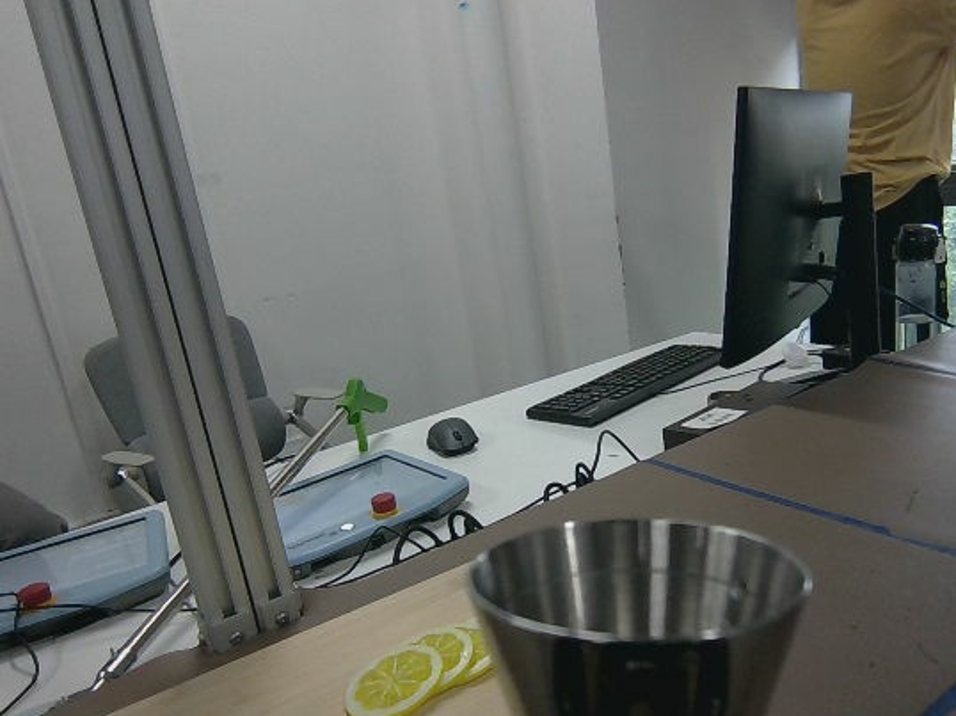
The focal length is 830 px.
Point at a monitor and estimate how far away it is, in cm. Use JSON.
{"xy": [791, 196], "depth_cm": 104.9}
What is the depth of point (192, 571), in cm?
55.2
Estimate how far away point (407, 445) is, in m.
1.322
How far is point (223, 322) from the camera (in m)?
0.539
